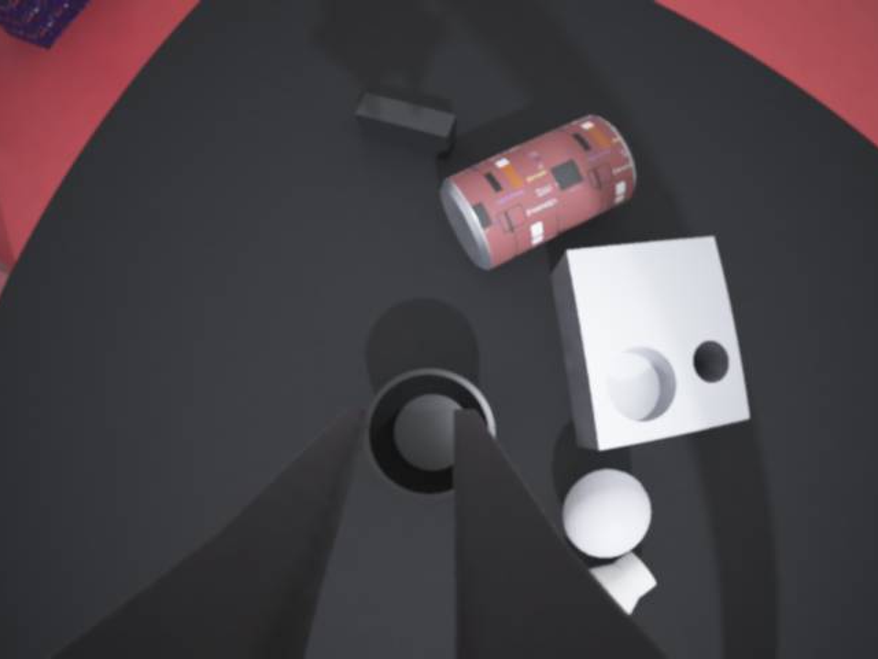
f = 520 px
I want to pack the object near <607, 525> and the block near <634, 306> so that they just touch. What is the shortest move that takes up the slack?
16 mm

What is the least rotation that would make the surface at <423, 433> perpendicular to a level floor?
90 deg

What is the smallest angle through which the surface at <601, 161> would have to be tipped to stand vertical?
71 deg

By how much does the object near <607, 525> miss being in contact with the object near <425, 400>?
60 mm

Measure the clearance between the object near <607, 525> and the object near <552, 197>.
147 mm

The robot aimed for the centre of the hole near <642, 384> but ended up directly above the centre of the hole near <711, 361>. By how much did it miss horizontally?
50 mm

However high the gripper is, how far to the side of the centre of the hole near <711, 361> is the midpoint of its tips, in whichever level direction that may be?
174 mm

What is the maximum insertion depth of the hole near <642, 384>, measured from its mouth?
29 mm

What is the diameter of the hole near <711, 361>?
27 mm

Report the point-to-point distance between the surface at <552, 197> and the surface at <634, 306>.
84 mm

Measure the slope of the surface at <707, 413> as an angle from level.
0 deg

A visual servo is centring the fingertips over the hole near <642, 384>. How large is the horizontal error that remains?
125 mm

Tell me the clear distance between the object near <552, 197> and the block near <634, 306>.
17 mm

